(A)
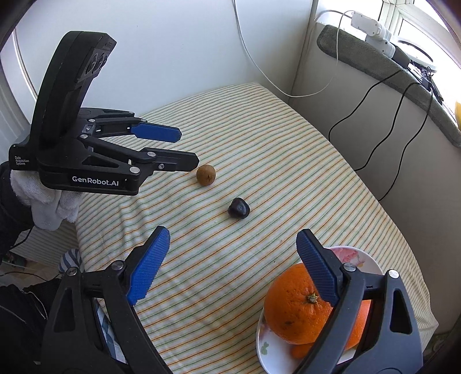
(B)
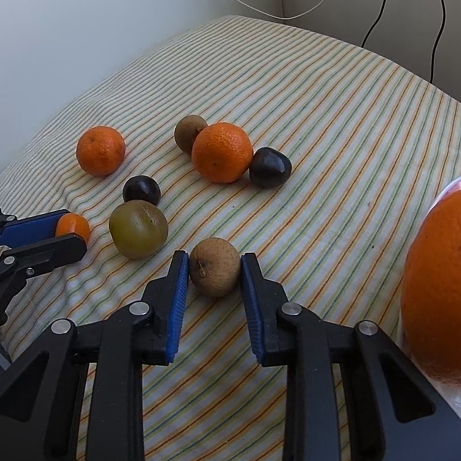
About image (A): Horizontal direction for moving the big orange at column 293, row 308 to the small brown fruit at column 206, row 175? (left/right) left
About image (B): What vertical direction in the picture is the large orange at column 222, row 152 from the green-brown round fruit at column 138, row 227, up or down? up
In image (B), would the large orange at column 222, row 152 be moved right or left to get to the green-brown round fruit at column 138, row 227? left
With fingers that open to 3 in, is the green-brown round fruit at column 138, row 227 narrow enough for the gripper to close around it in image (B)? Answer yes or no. yes
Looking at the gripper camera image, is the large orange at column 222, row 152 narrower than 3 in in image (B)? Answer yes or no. yes
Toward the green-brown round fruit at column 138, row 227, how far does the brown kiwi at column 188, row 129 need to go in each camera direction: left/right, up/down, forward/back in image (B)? left by 0.9 in, then down by 2.4 in, then back by 1.5 in
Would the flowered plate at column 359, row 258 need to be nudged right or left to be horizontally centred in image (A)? left
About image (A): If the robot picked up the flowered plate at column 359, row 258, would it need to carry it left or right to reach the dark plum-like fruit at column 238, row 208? left
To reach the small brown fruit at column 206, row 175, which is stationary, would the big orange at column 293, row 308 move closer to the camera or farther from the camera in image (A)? farther
